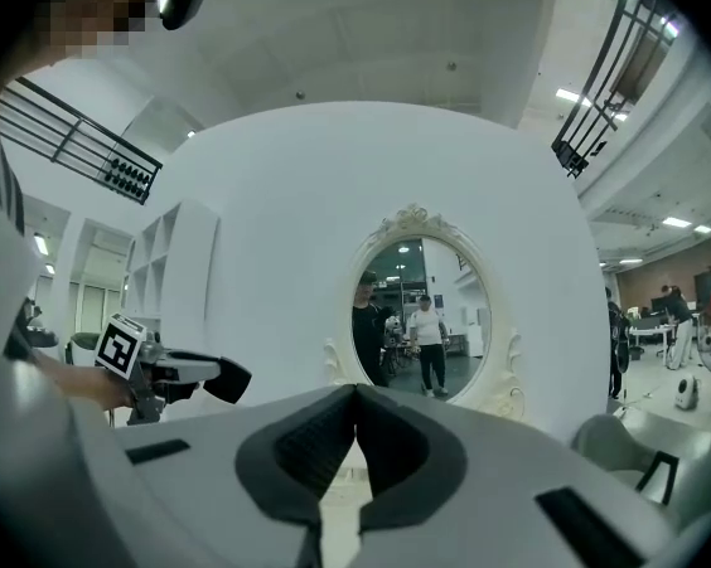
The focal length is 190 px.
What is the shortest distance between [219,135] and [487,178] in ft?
7.27

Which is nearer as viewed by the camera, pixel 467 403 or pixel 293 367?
pixel 467 403

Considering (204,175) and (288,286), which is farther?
(204,175)

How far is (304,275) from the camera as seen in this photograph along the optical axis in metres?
0.72

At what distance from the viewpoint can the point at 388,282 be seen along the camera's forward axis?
0.63m

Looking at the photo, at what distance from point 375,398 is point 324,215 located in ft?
2.49

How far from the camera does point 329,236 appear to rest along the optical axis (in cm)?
72.3

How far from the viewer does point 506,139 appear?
652 mm

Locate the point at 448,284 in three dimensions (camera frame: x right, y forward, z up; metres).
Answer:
(0.305, 0.591, 0.002)

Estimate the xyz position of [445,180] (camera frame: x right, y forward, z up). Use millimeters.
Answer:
(346, 650, 402)

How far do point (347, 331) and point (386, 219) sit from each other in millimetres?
393

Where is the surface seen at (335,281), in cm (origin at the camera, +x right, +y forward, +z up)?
(-7.0, 67.5, 0.9)

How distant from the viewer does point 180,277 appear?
30.09 inches

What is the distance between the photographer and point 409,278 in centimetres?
61.9

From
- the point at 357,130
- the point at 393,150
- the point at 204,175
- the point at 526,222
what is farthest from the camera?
the point at 204,175

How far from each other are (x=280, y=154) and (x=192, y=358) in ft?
3.75

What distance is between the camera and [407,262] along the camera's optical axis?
0.63 metres

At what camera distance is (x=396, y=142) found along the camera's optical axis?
2.483 feet

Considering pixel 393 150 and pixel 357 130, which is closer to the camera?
pixel 393 150

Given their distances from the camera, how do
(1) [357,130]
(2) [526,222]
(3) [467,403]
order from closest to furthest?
(3) [467,403]
(2) [526,222]
(1) [357,130]

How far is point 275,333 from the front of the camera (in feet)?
2.36

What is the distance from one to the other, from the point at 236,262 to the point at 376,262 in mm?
714

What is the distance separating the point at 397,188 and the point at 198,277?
1.08m
